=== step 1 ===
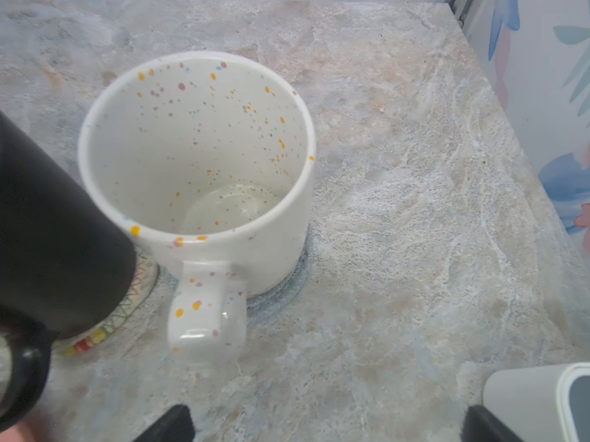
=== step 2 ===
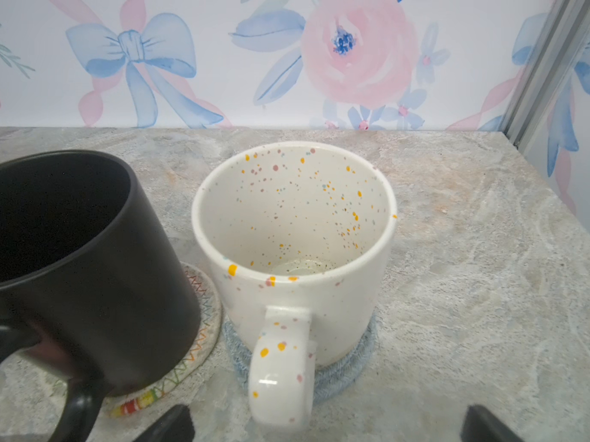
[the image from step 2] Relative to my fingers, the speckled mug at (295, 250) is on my left.
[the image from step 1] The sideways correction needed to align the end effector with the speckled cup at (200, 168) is 8.5 centimetres left.
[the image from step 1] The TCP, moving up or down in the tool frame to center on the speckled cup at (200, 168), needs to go 5.3 centimetres up.
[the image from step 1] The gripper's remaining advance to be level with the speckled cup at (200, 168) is 12.5 centimetres.
